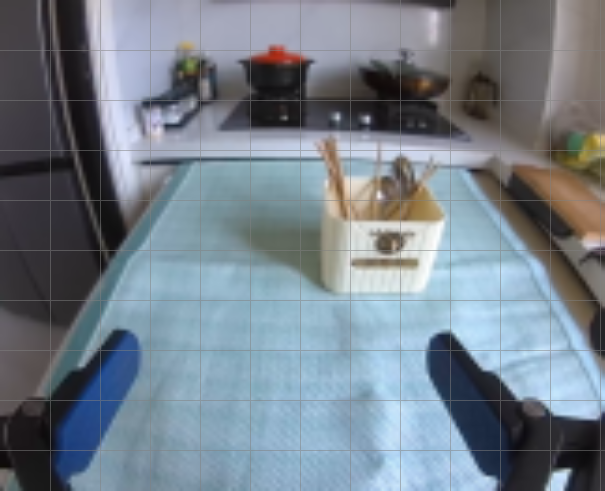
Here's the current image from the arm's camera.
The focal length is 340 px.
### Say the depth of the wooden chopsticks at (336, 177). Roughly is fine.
About 513 mm.

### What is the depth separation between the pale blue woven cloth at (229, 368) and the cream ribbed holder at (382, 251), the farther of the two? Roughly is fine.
About 61 mm.

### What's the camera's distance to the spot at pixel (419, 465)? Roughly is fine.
About 289 mm.

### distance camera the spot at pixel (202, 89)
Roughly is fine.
About 1186 mm.

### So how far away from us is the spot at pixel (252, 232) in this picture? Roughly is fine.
About 620 mm.

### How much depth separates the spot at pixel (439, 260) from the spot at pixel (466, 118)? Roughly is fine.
About 603 mm.

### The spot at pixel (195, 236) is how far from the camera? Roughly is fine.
About 608 mm.

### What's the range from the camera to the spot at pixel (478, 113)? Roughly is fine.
About 1207 mm.

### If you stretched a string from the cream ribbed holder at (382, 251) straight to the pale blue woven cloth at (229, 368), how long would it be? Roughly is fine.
About 247 mm.

